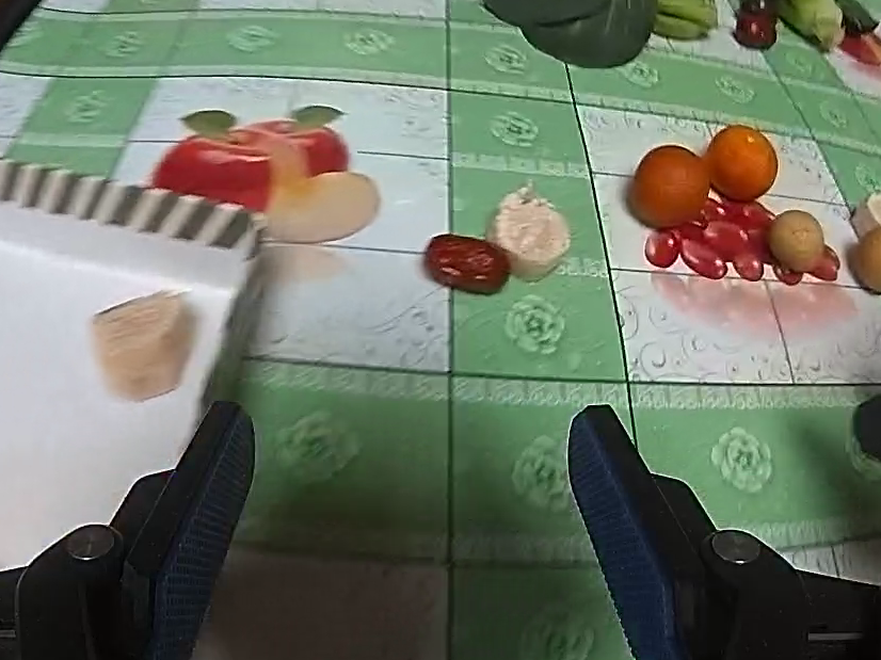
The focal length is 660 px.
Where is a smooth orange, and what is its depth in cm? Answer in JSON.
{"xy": [739, 154], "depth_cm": 24.5}
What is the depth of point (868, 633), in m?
0.060
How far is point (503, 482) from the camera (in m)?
0.182
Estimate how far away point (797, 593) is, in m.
0.064
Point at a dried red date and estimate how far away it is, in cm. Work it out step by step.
Pixel: (461, 260)
Endpoints: (424, 252), (508, 275)
Span in the image = √((508 - 424)² + (275 - 252)²) = 87 px
Physical span ≈ 2.8 cm
Distance from the camera = focal length · physical span / span in the image = 660 · 2.8 / 87 = 21.2 cm
